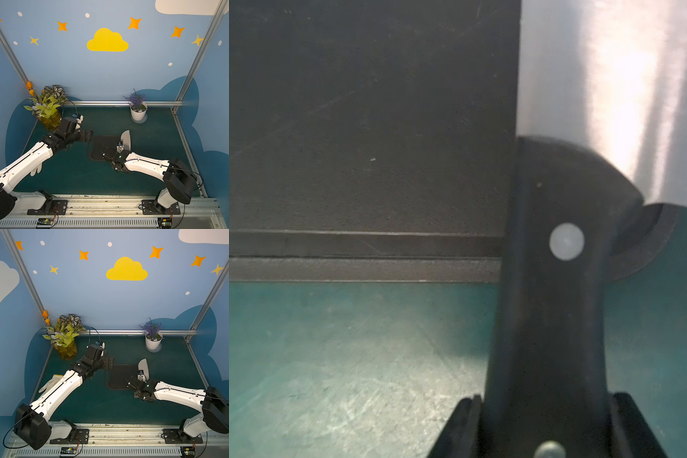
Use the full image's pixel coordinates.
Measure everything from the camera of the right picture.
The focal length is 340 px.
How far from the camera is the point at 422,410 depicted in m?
0.157

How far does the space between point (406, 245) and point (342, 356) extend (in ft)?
0.175

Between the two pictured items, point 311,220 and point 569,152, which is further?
point 311,220

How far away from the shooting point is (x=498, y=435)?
0.233 ft

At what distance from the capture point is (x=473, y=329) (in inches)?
6.21

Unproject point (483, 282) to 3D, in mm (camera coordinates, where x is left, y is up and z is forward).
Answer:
(-13, -23, 159)

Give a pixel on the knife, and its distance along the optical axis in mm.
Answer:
(651, 74), 75 mm

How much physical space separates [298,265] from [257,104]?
0.069 m

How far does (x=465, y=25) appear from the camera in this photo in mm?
169

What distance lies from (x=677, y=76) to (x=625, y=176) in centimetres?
2.6

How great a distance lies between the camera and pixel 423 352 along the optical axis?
6.27 inches

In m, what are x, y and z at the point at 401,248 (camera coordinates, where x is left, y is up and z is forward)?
(0.024, -0.009, 0.163)

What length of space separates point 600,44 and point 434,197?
10.0 centimetres

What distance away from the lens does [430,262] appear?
0.161 meters

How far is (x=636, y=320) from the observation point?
0.151 meters

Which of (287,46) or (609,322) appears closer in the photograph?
(609,322)

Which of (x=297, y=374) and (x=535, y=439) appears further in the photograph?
(x=297, y=374)

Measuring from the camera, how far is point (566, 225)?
7.6cm
